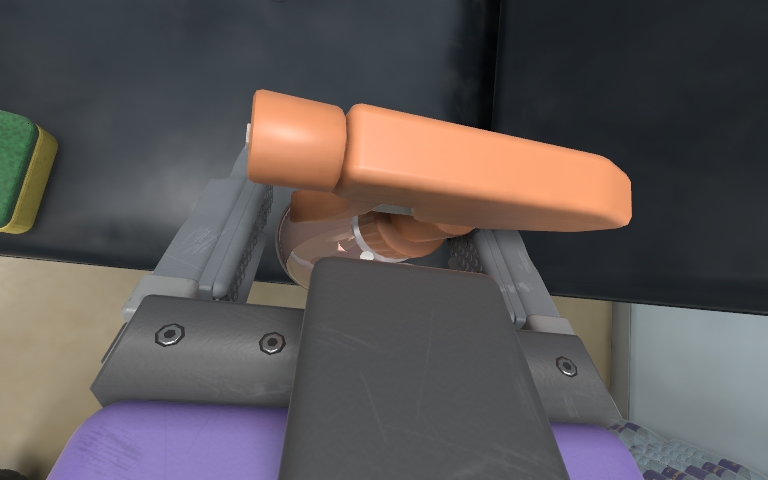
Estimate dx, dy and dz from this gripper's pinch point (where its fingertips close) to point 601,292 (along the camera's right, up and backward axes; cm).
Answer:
(15.7, -5.8, -8.8)

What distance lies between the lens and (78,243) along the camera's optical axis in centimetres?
23.0

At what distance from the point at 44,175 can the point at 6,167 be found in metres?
0.03

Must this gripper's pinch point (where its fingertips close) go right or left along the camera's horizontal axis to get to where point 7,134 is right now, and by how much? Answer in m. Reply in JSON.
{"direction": "left", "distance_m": 0.197}

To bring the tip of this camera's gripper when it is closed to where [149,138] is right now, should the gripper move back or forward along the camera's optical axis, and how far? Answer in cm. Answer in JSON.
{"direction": "forward", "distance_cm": 9.0}

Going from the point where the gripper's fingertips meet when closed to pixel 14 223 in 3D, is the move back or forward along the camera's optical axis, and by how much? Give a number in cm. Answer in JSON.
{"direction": "forward", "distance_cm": 4.5}

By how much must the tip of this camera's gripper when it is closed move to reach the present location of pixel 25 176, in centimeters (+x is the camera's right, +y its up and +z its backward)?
(-19.4, 1.3, -4.5)

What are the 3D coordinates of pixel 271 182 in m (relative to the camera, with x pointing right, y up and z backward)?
(-0.021, 0.011, -0.068)

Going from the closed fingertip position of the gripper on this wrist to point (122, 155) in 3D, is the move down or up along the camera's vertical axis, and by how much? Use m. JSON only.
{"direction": "up", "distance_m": 0.034}

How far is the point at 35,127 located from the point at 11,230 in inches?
2.38

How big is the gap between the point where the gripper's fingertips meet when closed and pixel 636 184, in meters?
0.19

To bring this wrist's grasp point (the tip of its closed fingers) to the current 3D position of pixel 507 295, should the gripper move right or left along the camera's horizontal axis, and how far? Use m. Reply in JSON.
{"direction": "right", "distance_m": 0.044}

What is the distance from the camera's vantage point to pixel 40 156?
210 mm

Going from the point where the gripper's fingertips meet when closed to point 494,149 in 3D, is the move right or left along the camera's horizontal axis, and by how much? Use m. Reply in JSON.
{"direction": "right", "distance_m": 0.032}

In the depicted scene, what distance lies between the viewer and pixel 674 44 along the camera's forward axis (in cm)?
23.1

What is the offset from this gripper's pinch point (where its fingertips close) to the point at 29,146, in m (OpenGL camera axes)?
(-0.189, 0.030, -0.042)

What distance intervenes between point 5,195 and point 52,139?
4.7cm

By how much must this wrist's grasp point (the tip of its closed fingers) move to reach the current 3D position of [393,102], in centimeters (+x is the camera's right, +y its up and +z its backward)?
(1.6, 10.1, -16.5)

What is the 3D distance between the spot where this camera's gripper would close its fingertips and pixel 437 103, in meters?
0.22

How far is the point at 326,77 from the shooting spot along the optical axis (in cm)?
30.0
